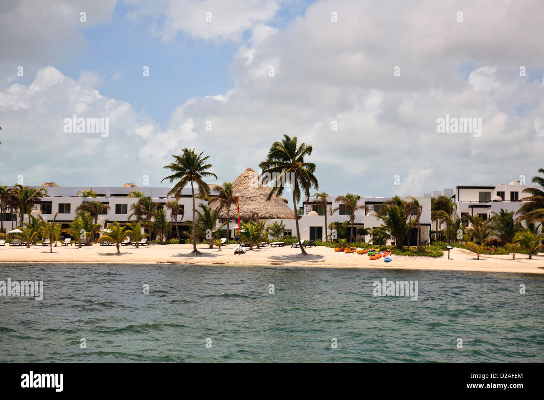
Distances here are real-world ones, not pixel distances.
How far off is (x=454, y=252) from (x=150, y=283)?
28054 millimetres

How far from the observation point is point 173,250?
37500mm

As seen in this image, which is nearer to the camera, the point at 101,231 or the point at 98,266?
the point at 98,266

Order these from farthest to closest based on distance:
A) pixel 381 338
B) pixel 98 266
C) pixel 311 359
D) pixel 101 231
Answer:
pixel 101 231, pixel 98 266, pixel 381 338, pixel 311 359

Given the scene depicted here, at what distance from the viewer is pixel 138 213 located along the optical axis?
46.1 m

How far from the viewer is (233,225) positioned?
49.2m

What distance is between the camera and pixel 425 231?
43844 mm

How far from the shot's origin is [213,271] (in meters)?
28.5

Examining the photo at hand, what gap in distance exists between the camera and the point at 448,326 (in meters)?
15.0

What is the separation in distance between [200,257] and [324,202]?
16761 mm

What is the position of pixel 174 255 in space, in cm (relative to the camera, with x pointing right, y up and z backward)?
(-871, -497, -3441)

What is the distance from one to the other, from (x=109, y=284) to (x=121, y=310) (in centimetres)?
662

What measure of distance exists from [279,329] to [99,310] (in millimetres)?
8301

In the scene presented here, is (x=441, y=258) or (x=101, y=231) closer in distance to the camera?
(x=441, y=258)

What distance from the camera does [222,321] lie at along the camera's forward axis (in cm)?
1534

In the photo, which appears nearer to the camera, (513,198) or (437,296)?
(437,296)

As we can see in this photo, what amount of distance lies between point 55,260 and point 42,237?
14.3m

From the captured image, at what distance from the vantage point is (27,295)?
1986 centimetres

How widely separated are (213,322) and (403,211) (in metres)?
23.0

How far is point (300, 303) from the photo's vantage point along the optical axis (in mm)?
18688

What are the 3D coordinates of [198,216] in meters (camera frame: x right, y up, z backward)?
(-8.95, -2.08, -47.09)

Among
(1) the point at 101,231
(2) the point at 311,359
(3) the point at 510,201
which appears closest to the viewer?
(2) the point at 311,359

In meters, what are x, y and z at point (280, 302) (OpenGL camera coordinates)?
(0.42, -5.04, -18.92)
